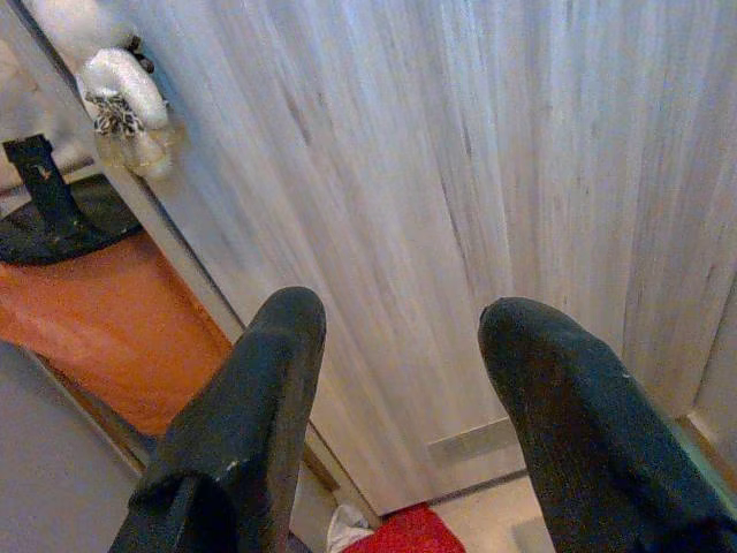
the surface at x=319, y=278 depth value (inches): 17
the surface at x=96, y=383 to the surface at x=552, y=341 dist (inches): 24
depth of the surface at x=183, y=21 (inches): 11
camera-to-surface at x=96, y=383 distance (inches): 22
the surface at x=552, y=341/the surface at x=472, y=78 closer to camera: surface at x=552, y=341
